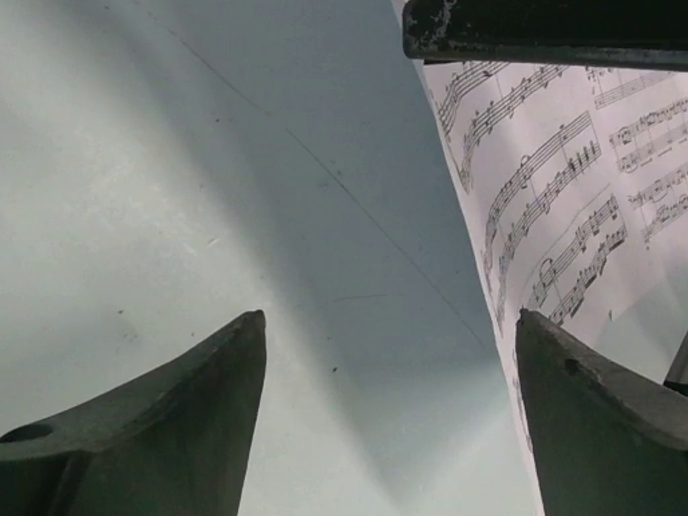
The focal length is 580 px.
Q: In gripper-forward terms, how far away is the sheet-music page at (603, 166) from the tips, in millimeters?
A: The sheet-music page at (603, 166): 168 mm.
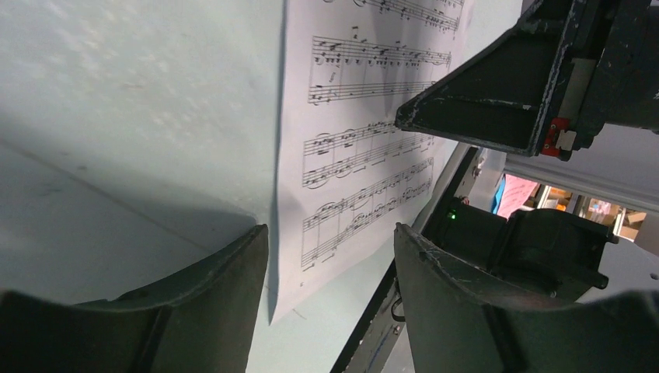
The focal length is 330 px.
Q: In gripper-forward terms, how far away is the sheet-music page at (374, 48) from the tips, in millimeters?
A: The sheet-music page at (374, 48): 84 mm.
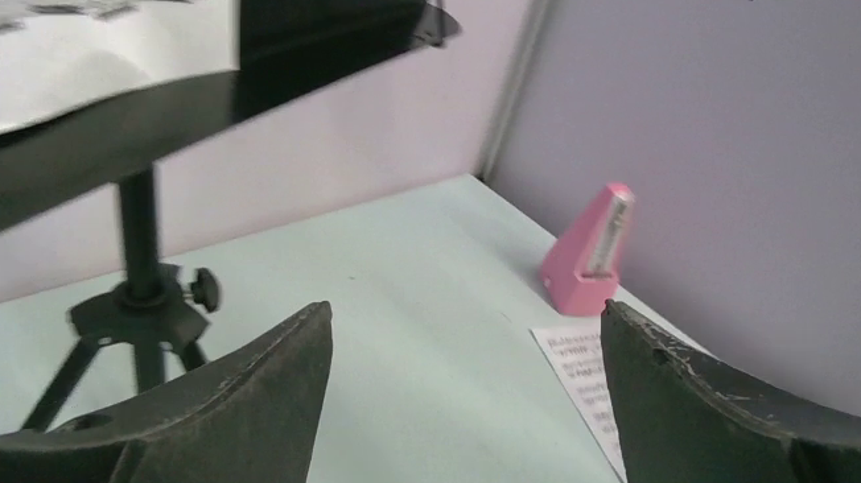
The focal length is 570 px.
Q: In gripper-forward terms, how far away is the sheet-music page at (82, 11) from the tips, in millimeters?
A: The sheet-music page at (82, 11): 63 mm.
